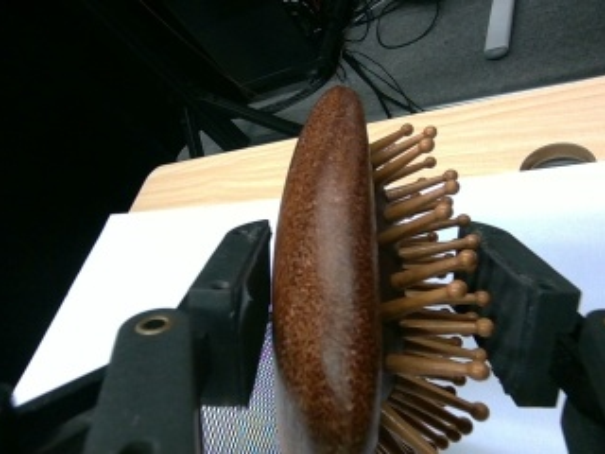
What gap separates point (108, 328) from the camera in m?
0.46

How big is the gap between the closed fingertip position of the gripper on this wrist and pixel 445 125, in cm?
29.2

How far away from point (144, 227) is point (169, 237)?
5.9 centimetres

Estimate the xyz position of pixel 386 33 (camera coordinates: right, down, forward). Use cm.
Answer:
(33.4, -76.7, 160.2)

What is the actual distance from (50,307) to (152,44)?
0.88m

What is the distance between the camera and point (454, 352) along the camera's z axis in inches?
3.18

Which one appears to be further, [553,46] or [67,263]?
[67,263]

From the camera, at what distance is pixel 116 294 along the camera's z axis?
1.580 feet

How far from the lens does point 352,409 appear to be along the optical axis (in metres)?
0.06

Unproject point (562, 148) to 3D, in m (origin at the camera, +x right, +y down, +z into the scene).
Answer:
(0.191, -0.058, 0.289)

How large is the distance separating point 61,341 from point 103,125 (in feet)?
3.63

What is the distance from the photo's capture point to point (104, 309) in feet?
1.57

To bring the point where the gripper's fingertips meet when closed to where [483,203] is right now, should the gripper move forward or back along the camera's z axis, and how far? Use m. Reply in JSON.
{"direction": "forward", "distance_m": 0.166}

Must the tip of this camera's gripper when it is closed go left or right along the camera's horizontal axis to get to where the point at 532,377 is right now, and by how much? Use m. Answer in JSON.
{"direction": "right", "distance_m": 0.028}

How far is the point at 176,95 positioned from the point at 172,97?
0.086 feet

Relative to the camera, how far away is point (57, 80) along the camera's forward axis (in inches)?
50.76

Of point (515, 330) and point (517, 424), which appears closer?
point (515, 330)

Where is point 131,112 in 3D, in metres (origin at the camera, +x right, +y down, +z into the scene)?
(-0.611, -0.410, 1.509)

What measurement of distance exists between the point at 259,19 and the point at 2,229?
1043 mm

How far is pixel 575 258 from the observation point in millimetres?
227

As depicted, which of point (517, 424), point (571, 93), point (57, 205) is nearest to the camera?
point (517, 424)

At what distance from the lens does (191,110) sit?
1517 millimetres

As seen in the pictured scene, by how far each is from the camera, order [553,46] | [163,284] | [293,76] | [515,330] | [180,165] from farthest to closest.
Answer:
[293,76] → [553,46] → [180,165] → [163,284] → [515,330]

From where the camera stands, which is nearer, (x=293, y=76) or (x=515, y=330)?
(x=515, y=330)

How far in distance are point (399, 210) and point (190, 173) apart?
20.54 inches

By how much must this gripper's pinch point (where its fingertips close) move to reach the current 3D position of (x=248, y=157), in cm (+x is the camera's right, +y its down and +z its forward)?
(-8.2, -9.2, 40.5)

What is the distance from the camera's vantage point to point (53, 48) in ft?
4.19
